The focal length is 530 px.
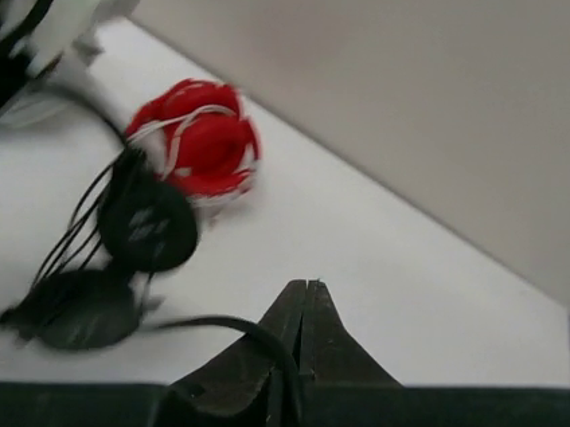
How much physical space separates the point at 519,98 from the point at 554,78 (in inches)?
1.67

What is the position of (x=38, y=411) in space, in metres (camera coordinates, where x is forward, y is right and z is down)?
(0.034, -0.015, 0.012)

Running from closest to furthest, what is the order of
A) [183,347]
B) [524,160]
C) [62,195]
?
[183,347] < [62,195] < [524,160]

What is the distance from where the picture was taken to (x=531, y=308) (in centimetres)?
73.2

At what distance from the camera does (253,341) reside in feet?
0.321

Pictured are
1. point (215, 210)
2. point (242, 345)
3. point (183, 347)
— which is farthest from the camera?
point (215, 210)

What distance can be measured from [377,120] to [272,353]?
2.019 feet

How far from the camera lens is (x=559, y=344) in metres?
0.713

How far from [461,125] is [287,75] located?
230mm

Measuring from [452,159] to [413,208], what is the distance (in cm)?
10.1

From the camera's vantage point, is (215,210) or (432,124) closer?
(215,210)

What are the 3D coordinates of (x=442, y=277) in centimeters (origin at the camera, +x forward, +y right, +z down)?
(68.6, 21.0, 8.5)

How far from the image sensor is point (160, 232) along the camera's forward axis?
35.1 centimetres

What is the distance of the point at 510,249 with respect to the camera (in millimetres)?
731

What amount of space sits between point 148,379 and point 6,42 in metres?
0.300

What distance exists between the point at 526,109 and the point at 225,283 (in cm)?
39.2

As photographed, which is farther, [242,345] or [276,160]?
[276,160]

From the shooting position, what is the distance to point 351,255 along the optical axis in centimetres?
64.0

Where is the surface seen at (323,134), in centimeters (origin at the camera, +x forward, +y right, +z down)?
(72.6, 5.3, -10.8)

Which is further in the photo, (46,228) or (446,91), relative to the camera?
(446,91)

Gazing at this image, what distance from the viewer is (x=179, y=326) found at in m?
0.486

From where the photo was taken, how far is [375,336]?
23.24 inches

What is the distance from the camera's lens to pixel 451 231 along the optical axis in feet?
2.457
